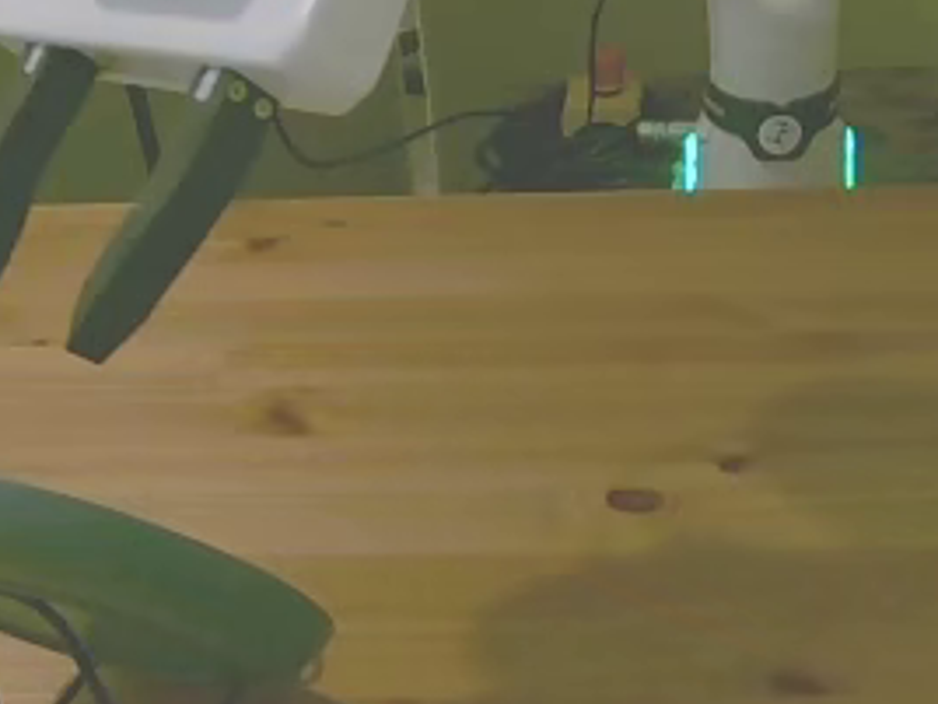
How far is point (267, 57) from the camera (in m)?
0.418
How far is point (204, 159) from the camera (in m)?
0.439
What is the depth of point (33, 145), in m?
0.498
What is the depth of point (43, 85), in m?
0.497
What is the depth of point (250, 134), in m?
0.447
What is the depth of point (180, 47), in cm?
44.7
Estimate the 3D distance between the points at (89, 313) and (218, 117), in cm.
7.4
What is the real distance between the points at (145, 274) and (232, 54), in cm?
7.7
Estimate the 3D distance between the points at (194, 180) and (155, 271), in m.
0.032
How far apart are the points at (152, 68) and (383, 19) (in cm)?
11.5
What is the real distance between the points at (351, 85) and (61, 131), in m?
0.143
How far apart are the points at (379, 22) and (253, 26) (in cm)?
3.9
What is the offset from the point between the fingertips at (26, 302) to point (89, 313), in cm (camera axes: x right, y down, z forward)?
3.4, 0.3, -3.4
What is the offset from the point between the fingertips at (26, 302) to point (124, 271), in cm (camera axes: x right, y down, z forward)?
4.4, -1.0, -3.1
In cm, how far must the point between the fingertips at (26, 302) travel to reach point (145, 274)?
5.5
